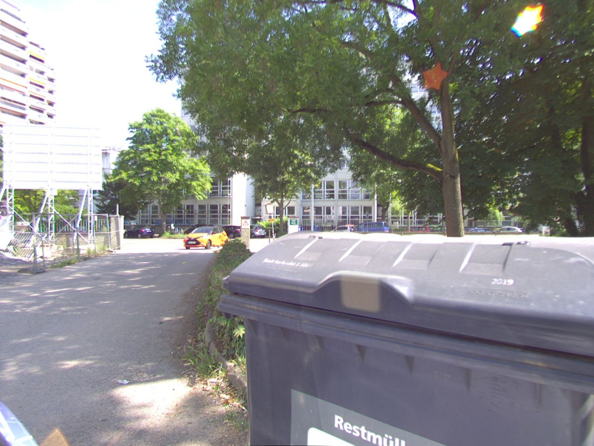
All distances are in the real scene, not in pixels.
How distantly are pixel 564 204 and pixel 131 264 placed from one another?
16533 mm

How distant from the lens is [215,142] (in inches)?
383

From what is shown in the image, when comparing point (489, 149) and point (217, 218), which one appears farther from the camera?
point (217, 218)

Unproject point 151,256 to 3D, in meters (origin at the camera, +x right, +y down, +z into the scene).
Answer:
(-7.27, 1.63, 18.31)

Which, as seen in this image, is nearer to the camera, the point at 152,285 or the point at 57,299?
the point at 57,299

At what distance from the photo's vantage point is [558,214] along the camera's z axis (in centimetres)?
1285

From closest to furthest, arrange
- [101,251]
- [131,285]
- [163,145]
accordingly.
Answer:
[131,285] → [101,251] → [163,145]

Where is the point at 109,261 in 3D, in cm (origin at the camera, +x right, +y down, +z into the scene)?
(-825, 164, 1611)

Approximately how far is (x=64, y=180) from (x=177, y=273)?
13.3 metres

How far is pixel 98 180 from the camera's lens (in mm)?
20880

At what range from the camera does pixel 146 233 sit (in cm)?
3924

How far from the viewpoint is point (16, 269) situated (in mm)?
13157

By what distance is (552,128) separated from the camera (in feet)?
44.4

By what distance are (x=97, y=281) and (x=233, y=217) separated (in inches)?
1555

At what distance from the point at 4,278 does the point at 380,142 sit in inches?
506

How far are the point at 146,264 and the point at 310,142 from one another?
8.51 metres

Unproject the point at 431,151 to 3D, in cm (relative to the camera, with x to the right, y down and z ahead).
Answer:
(612, -318, 1710)

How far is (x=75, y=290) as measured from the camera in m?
8.94

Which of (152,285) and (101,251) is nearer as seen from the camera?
(152,285)

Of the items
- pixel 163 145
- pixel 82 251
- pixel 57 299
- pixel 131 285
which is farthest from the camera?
pixel 163 145

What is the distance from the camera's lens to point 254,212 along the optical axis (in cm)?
5701

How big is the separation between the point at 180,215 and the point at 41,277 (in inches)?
1795

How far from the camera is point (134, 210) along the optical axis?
4456 centimetres
